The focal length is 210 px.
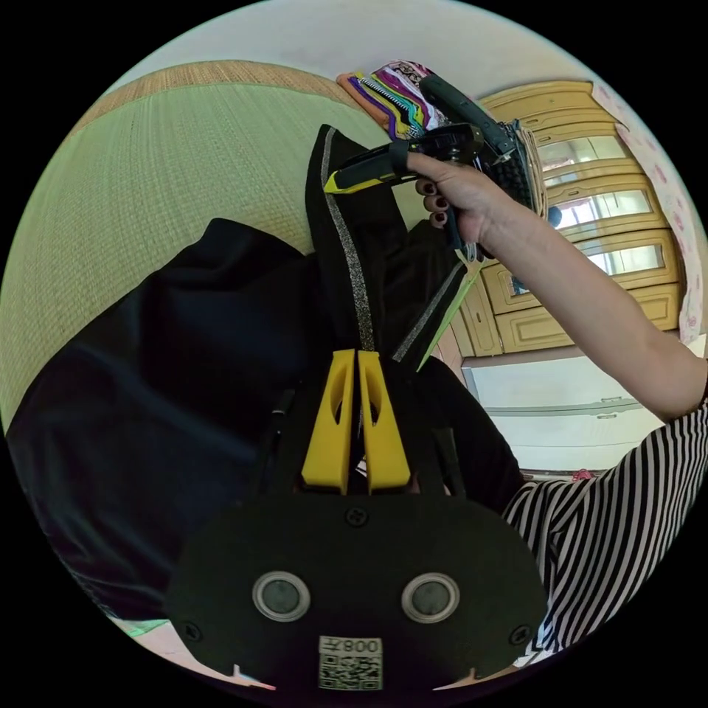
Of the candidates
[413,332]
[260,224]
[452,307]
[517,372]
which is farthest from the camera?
[517,372]

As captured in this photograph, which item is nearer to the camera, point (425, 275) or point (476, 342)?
point (425, 275)

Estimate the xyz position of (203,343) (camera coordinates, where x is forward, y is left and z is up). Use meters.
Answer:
(0.156, 0.139, 0.015)

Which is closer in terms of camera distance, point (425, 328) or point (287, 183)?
point (287, 183)

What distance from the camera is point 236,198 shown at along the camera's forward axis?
200 mm

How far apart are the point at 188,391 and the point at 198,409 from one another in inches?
0.71

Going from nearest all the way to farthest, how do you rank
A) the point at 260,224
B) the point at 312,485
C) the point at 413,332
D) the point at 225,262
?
1. the point at 312,485
2. the point at 225,262
3. the point at 260,224
4. the point at 413,332

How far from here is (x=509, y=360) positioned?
1.868 metres

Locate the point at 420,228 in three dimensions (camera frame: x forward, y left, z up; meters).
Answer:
(0.495, -0.173, 0.364)

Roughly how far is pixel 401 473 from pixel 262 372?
0.518 feet

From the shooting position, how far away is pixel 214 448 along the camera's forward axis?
148mm

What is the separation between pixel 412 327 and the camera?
36.7cm

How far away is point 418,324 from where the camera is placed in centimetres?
37.8

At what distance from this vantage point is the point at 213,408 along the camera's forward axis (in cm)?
15.1

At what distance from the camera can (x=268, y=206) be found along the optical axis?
0.762ft

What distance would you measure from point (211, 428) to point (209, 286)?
128 millimetres

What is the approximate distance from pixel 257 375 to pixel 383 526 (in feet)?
0.555

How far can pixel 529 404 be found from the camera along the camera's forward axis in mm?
1990

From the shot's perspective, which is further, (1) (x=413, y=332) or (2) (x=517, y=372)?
(2) (x=517, y=372)

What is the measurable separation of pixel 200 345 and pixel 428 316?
38.8cm

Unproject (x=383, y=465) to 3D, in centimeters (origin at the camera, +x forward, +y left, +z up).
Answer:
(6.6, -0.9, -3.7)

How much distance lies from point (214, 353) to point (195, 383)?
0.103 ft

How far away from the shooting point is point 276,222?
0.241m
